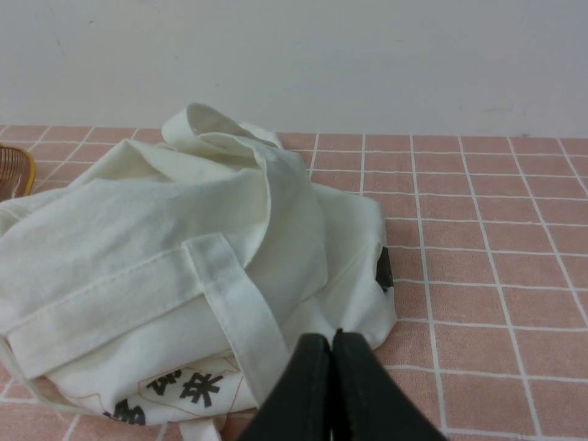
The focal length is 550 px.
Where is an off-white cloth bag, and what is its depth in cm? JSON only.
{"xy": [103, 277], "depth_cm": 25.2}
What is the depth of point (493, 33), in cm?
48.8
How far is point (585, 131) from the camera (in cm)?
54.8
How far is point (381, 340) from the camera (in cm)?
32.6
